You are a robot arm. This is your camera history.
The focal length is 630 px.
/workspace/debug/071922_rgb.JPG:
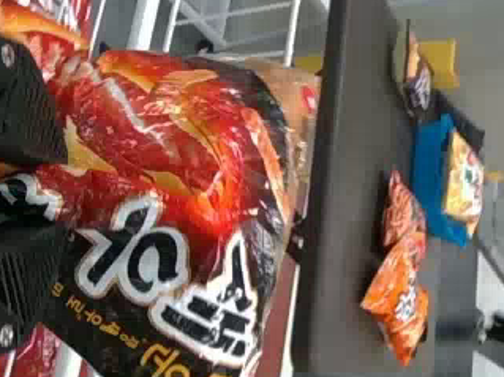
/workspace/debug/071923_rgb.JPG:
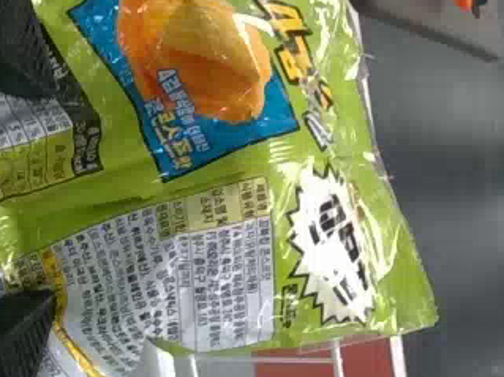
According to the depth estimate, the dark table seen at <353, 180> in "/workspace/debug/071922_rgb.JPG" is 1.11 metres from the camera.
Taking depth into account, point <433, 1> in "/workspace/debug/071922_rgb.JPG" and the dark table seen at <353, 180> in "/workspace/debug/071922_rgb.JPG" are 0.77 metres apart.
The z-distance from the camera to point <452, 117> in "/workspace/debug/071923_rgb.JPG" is 3.37 metres.
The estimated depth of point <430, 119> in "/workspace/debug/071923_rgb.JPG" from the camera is 3.12 metres.
